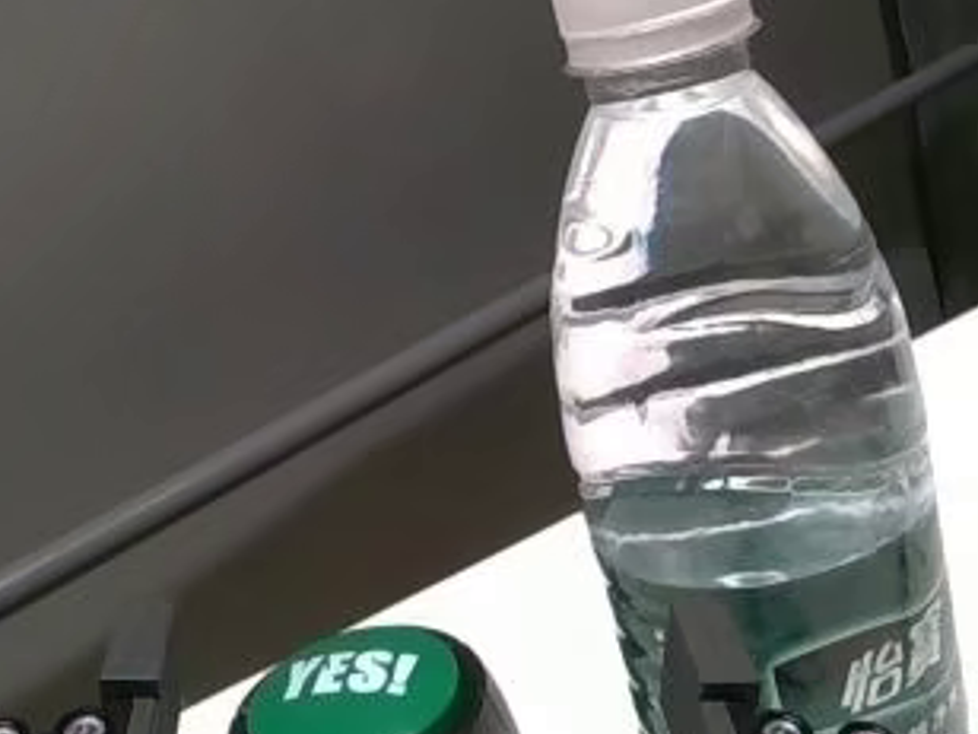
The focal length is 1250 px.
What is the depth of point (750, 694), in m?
0.151
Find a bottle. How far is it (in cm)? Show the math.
Location: (731, 344)
Edges: (590, 532), (927, 468)
Apparent span = sqrt((927 - 590)**2 + (532 - 468)**2) = 343 px
Real span ~ 5.8 cm
Distance = focal length * real span / apparent span = 1250 * 5.8 / 343 = 21.1 cm
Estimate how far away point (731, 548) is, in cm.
20.9
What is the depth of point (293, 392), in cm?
92.5
